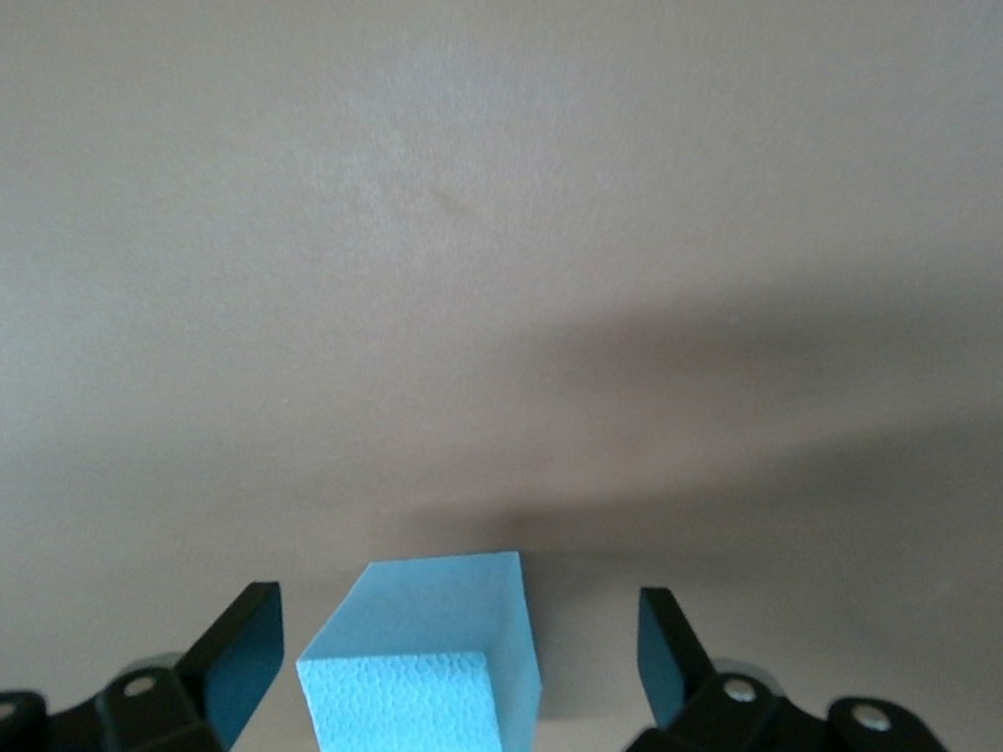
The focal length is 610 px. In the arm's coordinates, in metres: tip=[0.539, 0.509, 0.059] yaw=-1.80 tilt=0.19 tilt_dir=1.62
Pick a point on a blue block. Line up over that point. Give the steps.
Blue block: pixel (419, 666)
Spot straight below the gripper: (503, 514)
Gap right in the image ≈ -0.011 m
Gap up in the image ≈ -0.015 m
Image right, in the arm's axes = (cos(yaw), sin(yaw)) = (cos(-1.80), sin(-1.80)) = (-0.227, -0.974)
Image up, in the arm's axes = (-sin(yaw), cos(yaw)) = (0.974, -0.227)
Move = gap right × image right + gap up × image up = -0.011 × (-0.227, -0.974) + (-0.015) × (0.974, -0.227) = (-0.012, 0.014) m
New position = tip + move = (0.539, 0.509) + (-0.012, 0.014) = (0.527, 0.523) m
Length of the move = √((-0.012)² + 0.014²) = 0.018 m
Lined up to begin with (within 0.02 m)? 0.018 < 0.02, so yes
